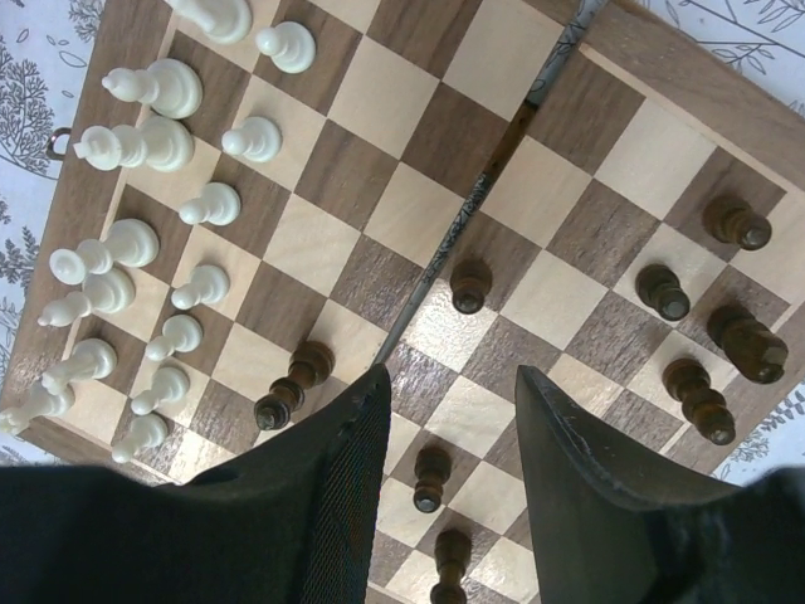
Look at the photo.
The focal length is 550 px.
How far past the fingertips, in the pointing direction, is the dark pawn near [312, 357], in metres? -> 0.042 m
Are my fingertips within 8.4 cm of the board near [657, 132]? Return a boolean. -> false
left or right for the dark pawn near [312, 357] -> left
